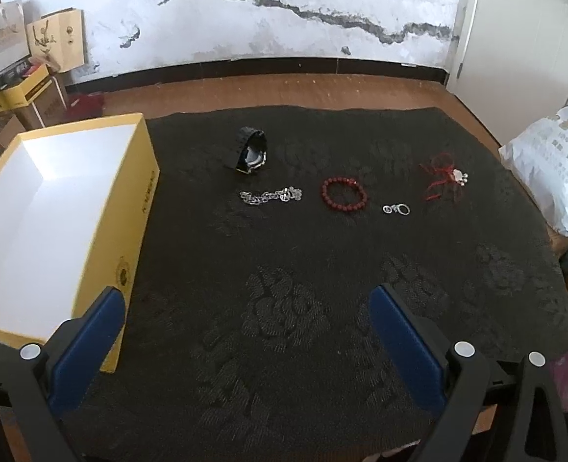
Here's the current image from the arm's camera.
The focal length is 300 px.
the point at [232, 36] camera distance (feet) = 4.4
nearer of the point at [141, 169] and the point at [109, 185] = point at [141, 169]
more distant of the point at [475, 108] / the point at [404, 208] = point at [475, 108]
